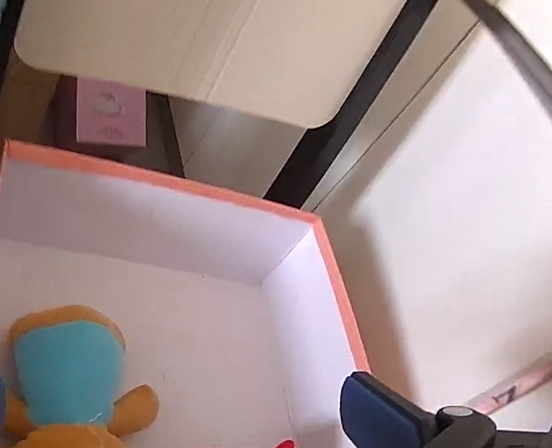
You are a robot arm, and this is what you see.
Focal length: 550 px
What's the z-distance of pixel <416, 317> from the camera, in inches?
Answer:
20.9 in
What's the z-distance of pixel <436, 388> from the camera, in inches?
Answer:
18.9 in
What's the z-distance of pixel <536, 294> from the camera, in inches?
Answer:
16.5 in
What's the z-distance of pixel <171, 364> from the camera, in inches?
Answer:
18.5 in
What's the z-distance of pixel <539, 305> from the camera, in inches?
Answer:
16.4 in
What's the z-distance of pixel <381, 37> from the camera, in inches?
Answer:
18.5 in
